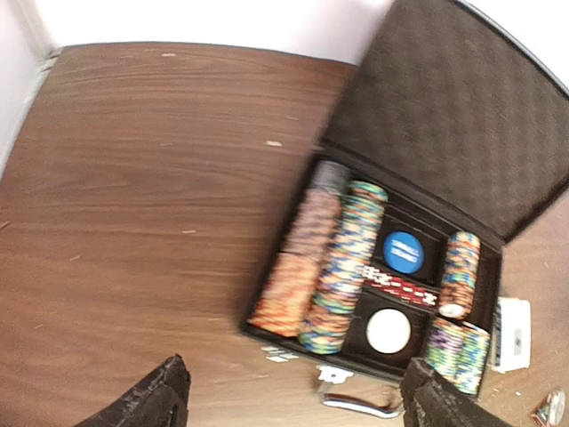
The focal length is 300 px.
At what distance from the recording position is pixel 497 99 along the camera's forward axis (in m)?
0.231

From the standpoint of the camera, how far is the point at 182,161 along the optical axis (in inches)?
12.41

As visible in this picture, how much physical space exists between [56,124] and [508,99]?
0.525 metres

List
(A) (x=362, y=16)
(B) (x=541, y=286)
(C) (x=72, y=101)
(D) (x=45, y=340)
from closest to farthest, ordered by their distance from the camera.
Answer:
(D) (x=45, y=340), (C) (x=72, y=101), (A) (x=362, y=16), (B) (x=541, y=286)

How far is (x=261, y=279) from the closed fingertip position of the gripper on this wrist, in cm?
17.2

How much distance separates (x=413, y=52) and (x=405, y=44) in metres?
0.011

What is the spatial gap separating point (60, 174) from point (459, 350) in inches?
19.43

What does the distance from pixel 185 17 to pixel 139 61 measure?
92mm

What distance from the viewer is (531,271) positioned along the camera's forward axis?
38.5 cm

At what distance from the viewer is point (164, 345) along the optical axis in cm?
25.2

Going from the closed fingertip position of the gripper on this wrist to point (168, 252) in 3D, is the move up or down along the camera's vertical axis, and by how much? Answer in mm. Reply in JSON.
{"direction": "up", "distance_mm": 23}

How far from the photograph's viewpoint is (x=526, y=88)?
0.211 metres

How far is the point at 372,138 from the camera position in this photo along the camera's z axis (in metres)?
0.301

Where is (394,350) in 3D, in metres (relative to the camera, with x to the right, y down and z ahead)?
(0.110, 0.137, 0.290)

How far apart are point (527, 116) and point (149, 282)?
420 millimetres

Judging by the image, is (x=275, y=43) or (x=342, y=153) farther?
(x=275, y=43)

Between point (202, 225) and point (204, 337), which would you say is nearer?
point (204, 337)

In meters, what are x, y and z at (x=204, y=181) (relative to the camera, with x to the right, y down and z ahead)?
(-0.095, -0.044, 0.313)

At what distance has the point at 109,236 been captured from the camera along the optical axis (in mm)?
272

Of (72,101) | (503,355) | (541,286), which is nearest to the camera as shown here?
(503,355)

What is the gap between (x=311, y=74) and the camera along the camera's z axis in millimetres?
402

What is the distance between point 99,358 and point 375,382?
0.286 meters

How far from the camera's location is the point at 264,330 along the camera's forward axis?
0.802ft

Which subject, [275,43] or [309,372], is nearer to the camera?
[309,372]

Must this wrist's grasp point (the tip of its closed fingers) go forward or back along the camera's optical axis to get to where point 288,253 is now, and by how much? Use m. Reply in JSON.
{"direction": "forward", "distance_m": 0.173}

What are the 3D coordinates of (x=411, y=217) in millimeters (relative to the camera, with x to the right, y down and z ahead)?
(140, -6, 333)

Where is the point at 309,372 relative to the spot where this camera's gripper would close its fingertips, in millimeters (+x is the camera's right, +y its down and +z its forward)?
(17, 97, 181)
